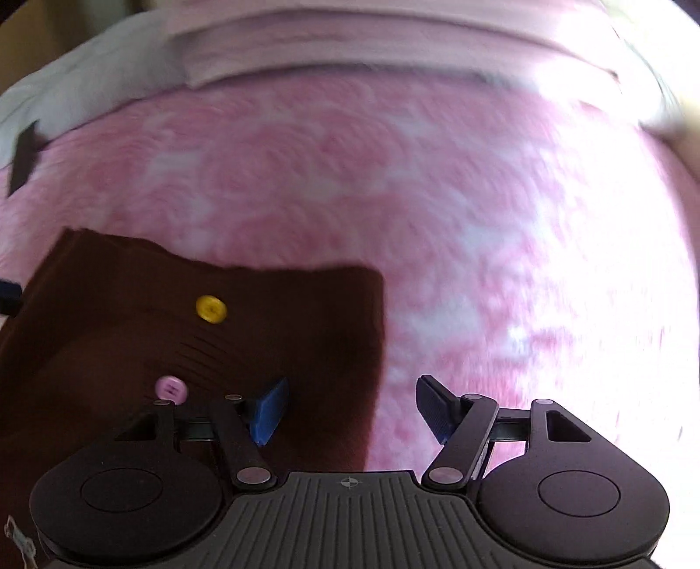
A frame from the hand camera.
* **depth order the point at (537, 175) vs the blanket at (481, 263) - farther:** The point at (537, 175).
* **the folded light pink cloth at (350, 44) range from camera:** 385 mm.
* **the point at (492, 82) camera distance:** 411 mm.
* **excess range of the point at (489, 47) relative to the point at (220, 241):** 71 mm.
